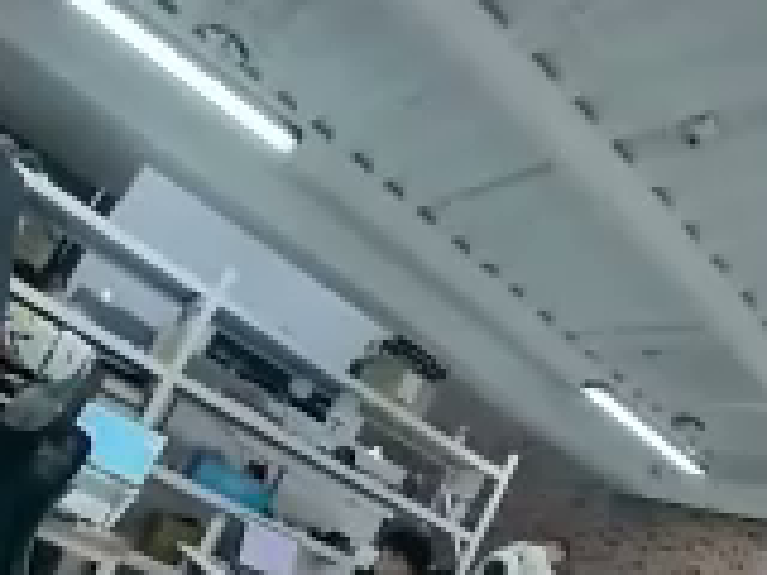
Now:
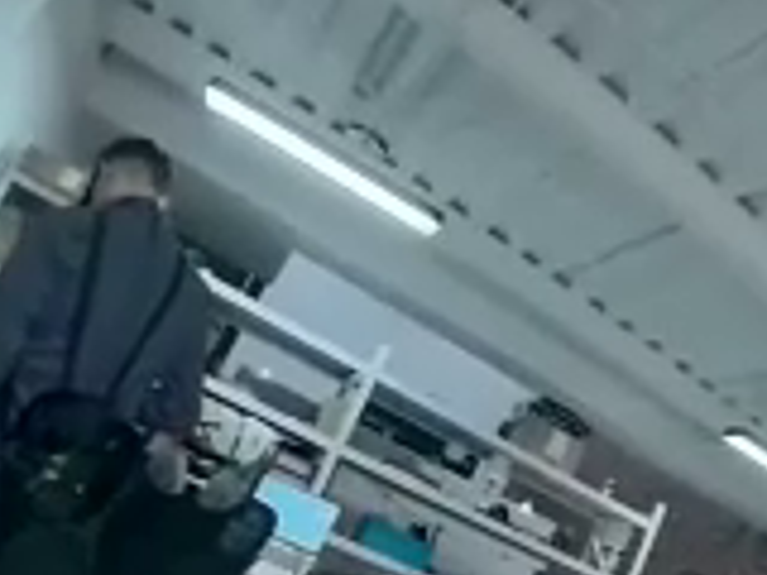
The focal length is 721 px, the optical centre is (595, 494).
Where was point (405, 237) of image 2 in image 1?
[262, 155]
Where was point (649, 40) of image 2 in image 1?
out of view
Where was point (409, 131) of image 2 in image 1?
[276, 42]
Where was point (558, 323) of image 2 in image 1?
[418, 259]
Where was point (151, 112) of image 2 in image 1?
[2, 1]
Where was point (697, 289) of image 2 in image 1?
[564, 235]
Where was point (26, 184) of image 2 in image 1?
out of view
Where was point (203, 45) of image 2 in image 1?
out of view
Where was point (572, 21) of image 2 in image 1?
out of view
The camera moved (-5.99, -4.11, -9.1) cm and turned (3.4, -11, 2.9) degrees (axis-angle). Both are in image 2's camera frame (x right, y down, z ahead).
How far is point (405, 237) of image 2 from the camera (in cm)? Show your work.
Same point in image 1: (262, 155)
Lens distortion: too large to triangulate
Depth by eye ≈ 388.5 cm
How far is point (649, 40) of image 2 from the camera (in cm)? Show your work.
Same point in image 1: out of view, so can't triangulate
Depth by eye ≈ 215.3 cm
